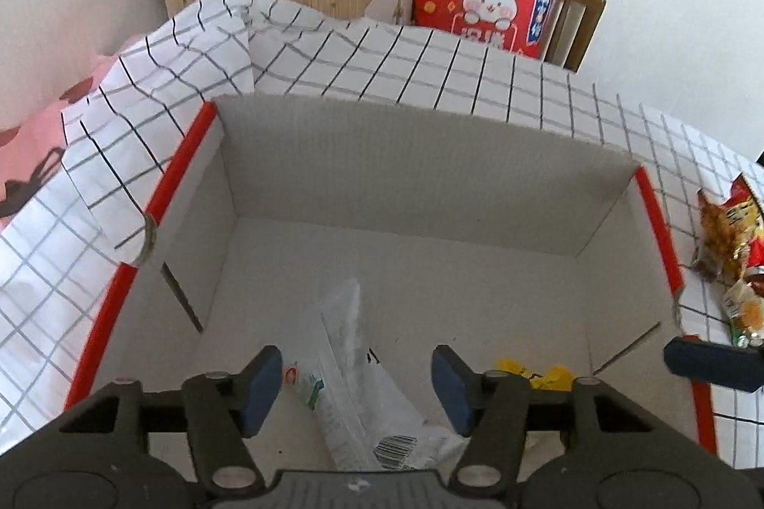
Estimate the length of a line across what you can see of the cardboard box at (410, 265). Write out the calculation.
Actual span ≈ 14.2 cm
Edge pixels: (398, 383), (428, 111)
Span in the image = √((428 - 398)² + (383 - 111)²) = 274 px
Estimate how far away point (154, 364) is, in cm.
16.5
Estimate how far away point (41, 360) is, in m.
0.193
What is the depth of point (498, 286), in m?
0.246
